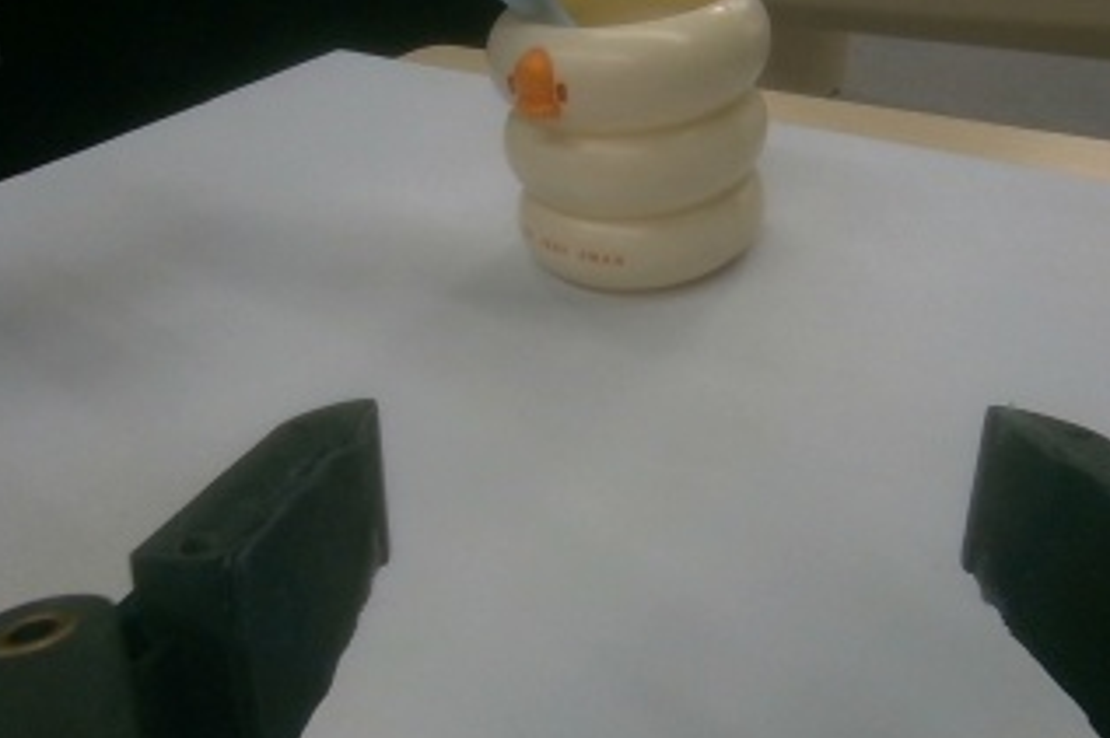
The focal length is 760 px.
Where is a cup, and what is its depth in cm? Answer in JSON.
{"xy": [635, 138], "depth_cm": 26.3}
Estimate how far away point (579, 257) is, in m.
0.294
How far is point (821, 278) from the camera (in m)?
0.303
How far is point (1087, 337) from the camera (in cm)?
26.2
